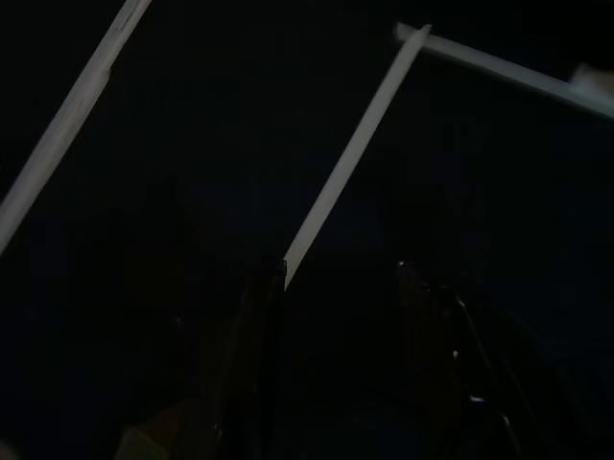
Depth comparison of the surface at column 469, row 329 and the surface at column 411, row 293: the farther is the surface at column 411, row 293.
The depth of the surface at column 255, row 362 is 6.6 centimeters.
The camera sees the surface at column 209, row 419 at a depth of 6.0 centimeters.
